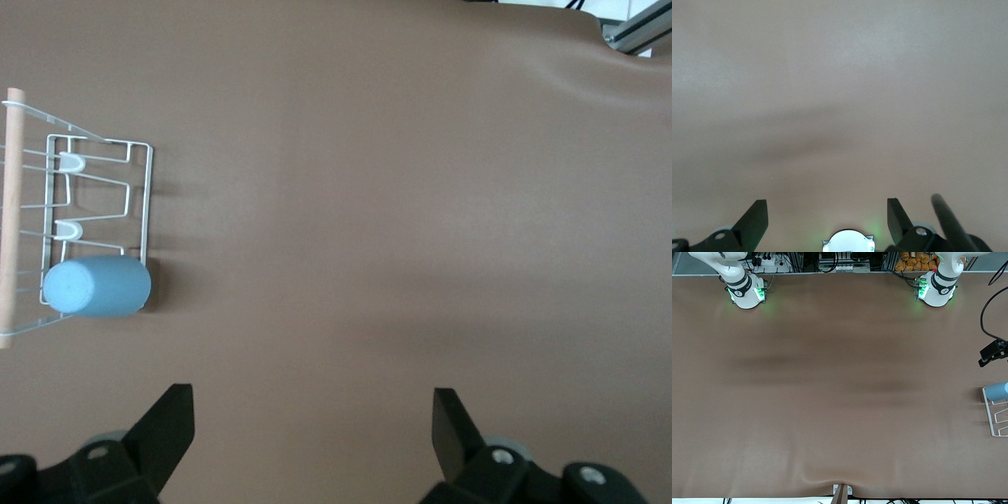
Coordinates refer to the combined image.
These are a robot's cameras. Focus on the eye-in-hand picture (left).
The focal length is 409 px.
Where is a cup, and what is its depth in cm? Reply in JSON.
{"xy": [98, 285], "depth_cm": 41.5}
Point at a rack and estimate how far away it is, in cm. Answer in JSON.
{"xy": [138, 189], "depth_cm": 55.3}
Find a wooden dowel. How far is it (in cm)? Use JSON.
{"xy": [14, 211], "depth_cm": 38.5}
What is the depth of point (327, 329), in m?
0.586
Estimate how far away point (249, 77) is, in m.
0.556
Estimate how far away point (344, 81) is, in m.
0.566
